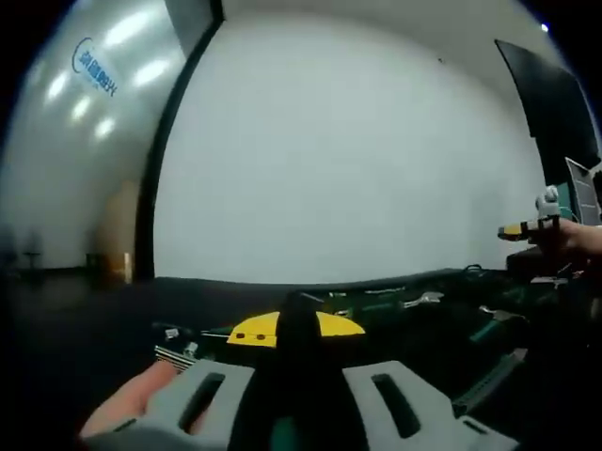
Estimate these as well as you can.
> From this vantage point, how far off is the white wall @ (x=339, y=150)? Answer in inches. A rough figure will do.
27 inches
> Tell me the distance between the camera and the open toolbox @ (x=451, y=324). Answer in inches. A rough figure will do.
6 inches
> Does pixel (x=207, y=269) or pixel (x=403, y=76) sit farther from the camera?
pixel (x=403, y=76)
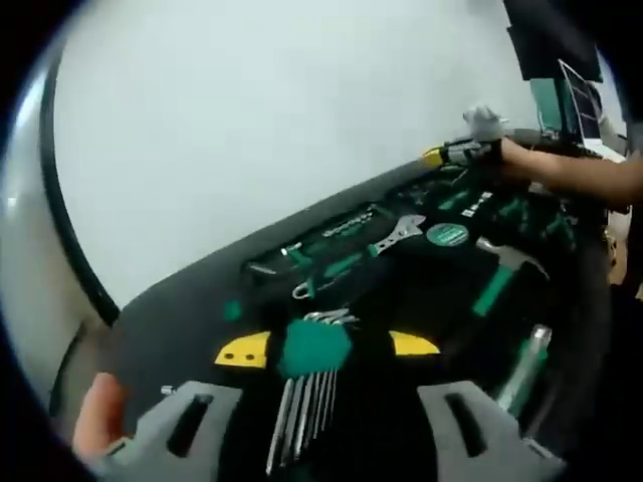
> From this vantage point, how far off is the hammer @ (x=502, y=274)? Answer in inches. A rough figure will do.
6 inches
> Tell me the distance between the camera and the round green tape measure @ (x=448, y=234). Answer in inches. A rough figure will do.
9 inches
> Does the adjustable wrench @ (x=397, y=233) or the white table @ (x=251, y=110) sit farther from the camera?
the white table
